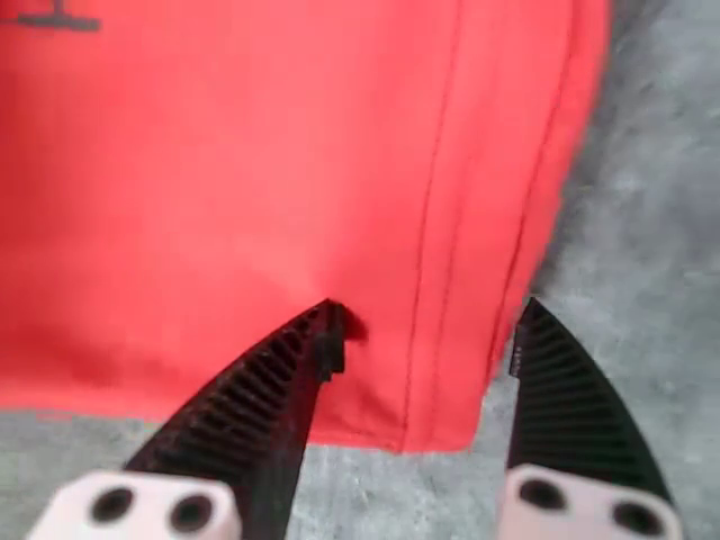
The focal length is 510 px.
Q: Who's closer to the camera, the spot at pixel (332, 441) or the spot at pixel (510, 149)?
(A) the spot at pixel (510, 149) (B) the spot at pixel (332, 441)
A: (A)
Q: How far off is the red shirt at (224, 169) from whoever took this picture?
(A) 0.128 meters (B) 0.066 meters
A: (A)
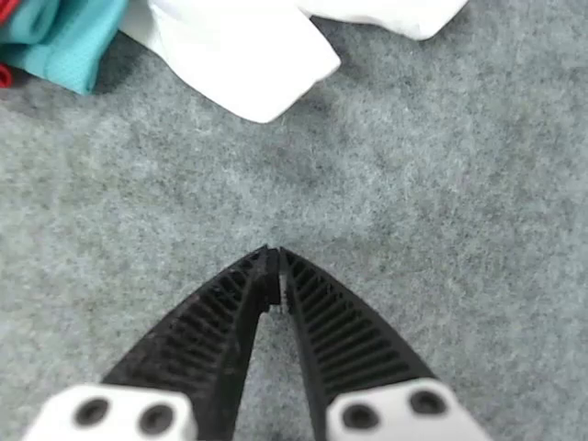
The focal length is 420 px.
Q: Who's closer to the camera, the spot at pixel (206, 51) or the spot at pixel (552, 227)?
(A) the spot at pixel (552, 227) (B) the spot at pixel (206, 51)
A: (B)
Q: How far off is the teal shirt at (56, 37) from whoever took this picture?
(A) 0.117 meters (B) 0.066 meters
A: (A)
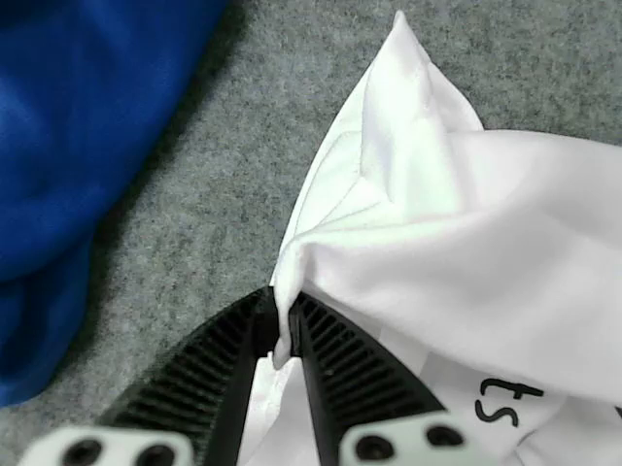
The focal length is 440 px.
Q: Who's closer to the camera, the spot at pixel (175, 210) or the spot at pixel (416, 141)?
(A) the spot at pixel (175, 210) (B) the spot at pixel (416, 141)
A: (B)
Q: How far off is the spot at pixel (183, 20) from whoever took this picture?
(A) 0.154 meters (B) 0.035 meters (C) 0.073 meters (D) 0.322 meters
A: (A)
